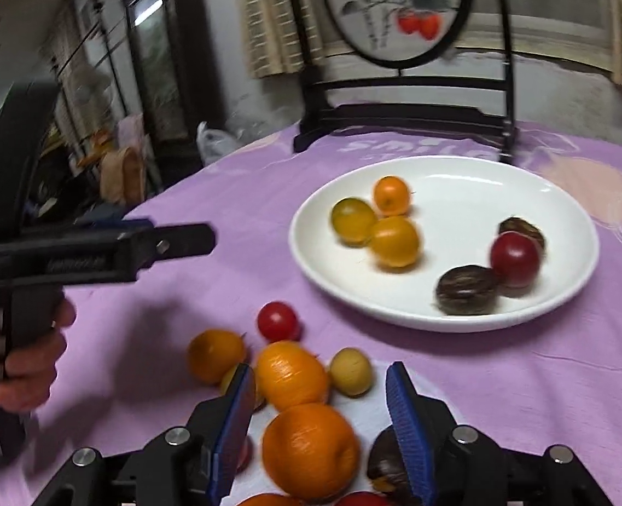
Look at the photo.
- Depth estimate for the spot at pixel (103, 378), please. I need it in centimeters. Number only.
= 22.0
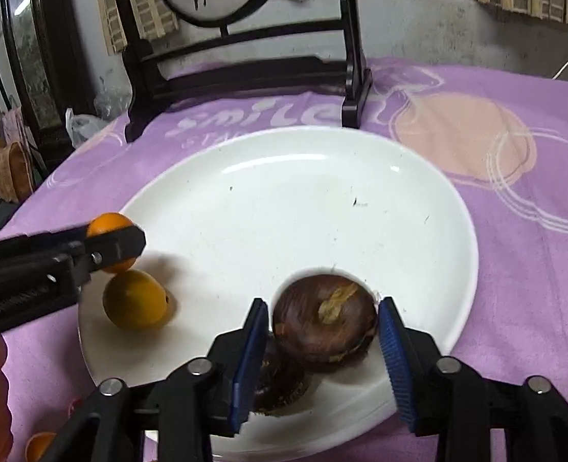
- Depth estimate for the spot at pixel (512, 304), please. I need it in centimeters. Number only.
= 14.4
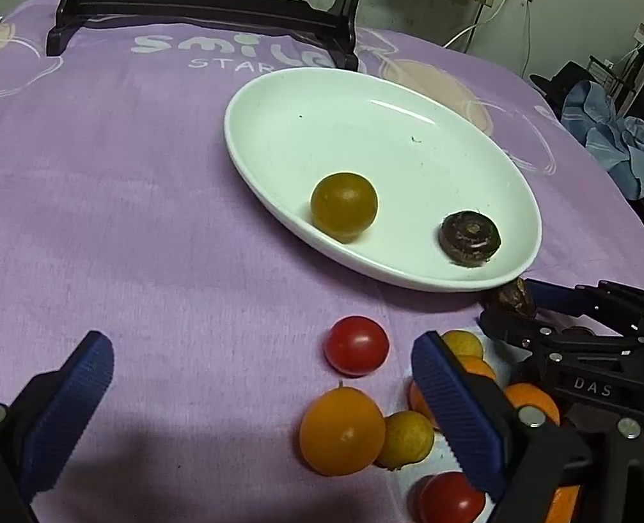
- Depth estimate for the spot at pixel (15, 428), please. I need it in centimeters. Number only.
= 5.8
